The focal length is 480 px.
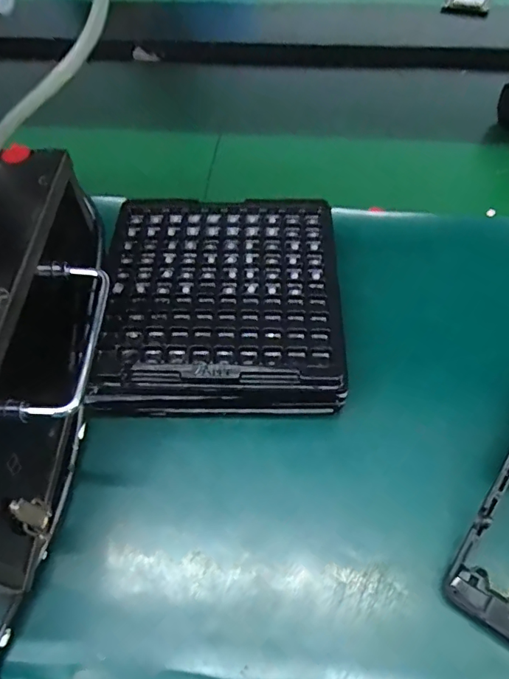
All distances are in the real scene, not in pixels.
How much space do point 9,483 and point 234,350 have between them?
141 millimetres

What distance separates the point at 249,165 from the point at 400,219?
0.692 feet

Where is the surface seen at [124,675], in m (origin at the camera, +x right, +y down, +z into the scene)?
(-0.065, 0.167, 0.234)

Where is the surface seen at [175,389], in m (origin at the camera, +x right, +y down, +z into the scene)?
(-0.049, 0.030, 0.293)

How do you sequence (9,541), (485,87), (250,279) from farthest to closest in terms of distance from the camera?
(485,87) → (250,279) → (9,541)

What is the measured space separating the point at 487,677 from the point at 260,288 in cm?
25.2

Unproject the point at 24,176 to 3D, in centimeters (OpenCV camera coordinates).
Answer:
(-13.4, -9.5, 28.0)

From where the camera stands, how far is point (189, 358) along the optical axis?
29.4cm

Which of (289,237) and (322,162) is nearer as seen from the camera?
(289,237)

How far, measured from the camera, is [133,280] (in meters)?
0.33

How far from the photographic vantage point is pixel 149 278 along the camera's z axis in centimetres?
33.4

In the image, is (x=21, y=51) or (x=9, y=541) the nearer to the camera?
(x=9, y=541)

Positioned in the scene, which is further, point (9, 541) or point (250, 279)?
point (250, 279)

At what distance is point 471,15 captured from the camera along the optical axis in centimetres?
71.5

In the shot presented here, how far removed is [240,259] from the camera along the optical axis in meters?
0.34

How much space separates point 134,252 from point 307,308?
133 millimetres

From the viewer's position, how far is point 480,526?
0.26 metres

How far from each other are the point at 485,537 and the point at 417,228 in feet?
0.79

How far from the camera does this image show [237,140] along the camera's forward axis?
517mm

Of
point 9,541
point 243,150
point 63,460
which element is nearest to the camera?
point 9,541

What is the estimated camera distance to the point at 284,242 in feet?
1.15

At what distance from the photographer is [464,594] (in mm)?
248

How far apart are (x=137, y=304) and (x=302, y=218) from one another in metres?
0.14
